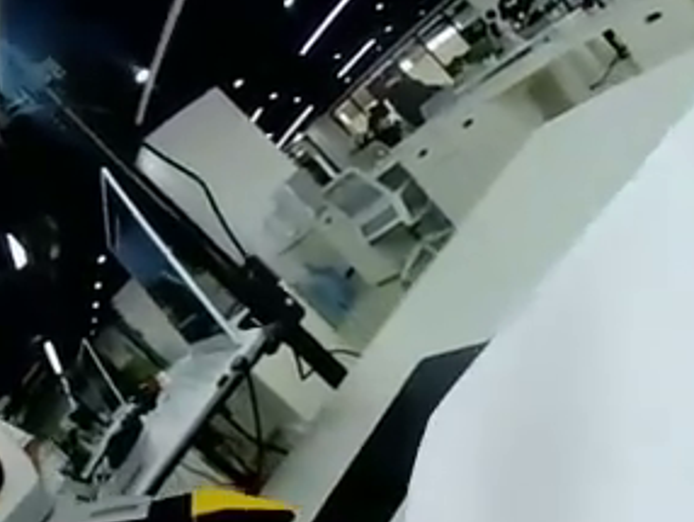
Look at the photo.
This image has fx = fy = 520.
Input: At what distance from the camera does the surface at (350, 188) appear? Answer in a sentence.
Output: I'd say 11.4 ft.
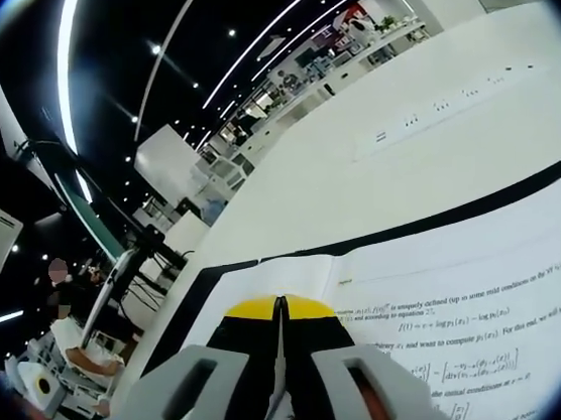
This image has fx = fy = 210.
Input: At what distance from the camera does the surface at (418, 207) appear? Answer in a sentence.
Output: I'd say 0.4 ft.
